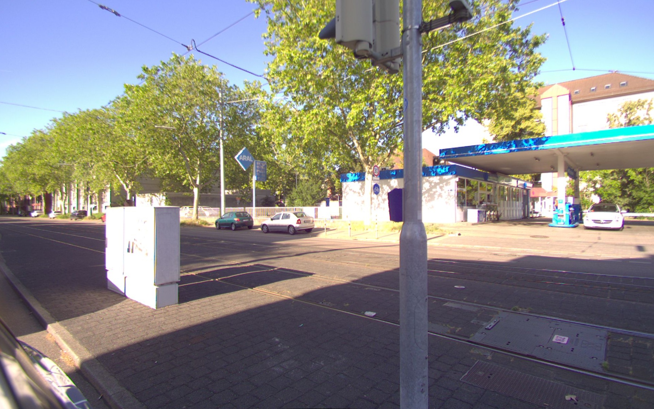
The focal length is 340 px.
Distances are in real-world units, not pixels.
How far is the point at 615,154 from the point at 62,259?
97.1ft

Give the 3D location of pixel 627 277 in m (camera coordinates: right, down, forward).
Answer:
(5.90, 1.39, 6.55)

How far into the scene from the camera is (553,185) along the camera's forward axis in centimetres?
4957

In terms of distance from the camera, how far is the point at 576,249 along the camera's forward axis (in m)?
12.3

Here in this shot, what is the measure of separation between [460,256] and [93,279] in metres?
9.07

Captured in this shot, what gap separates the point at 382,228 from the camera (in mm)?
20411

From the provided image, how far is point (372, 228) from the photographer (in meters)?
21.0

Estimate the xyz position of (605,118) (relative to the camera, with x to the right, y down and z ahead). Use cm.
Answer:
(4133, -1210, 4954)

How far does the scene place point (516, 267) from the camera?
301 inches

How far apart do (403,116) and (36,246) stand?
1668 centimetres

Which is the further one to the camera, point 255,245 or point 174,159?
point 174,159

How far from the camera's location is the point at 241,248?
11820mm

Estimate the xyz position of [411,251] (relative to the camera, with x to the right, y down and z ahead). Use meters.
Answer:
(2.97, 1.55, 11.22)

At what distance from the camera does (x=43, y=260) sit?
954 centimetres

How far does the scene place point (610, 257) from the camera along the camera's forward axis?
10.2 meters

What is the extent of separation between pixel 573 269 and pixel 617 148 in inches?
691

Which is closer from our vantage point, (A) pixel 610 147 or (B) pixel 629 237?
(B) pixel 629 237

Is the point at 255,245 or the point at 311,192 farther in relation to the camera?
the point at 311,192

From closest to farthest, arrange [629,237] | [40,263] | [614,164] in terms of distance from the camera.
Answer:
[40,263] → [629,237] → [614,164]

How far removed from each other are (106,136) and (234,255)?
120 ft

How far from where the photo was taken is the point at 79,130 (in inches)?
1623

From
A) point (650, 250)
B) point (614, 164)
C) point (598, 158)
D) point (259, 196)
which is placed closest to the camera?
point (650, 250)

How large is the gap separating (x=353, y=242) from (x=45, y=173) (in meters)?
63.0
